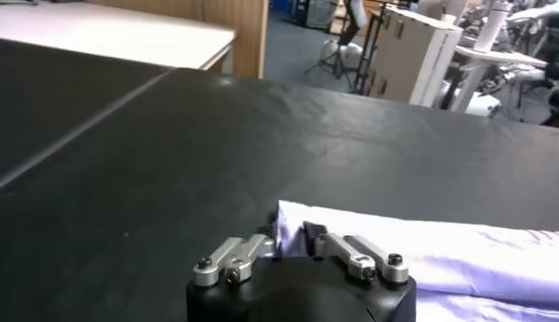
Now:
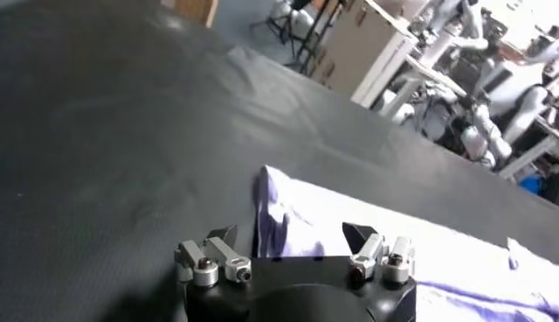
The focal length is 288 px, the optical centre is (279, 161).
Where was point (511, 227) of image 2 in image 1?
out of view
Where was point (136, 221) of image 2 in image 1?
[209, 197]
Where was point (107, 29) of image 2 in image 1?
[182, 96]
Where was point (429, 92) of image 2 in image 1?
[507, 76]
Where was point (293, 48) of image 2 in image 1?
[349, 79]
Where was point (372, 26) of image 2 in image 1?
[412, 33]
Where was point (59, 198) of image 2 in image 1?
[165, 189]
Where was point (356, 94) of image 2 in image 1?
[413, 97]
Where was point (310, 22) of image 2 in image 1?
[360, 51]
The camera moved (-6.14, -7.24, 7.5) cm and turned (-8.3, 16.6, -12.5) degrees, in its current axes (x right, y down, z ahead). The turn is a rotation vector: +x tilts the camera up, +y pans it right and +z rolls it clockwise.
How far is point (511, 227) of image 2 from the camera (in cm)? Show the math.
In image 1: out of view, so can't triangulate
Depth ≈ 51.9 cm
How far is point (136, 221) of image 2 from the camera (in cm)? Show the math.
In image 1: (209, 197)
Lens distortion: small
With the camera's turn undone = (209, 197) rotated by (8.3, -16.6, 12.5) degrees = (110, 129)
Parallax in y = 129 - 221 = -92 px
Pixels from centre = 129 - 161 = -32 px
Depth = (focal length · move down - pixels from centre · move ahead) / parallax = (288 · (-7.24) - (-32) · 7.5) / (-92) = (-2085.12 - (-240)) / (-92) = -1845.12 / (-92) = 20.1 cm
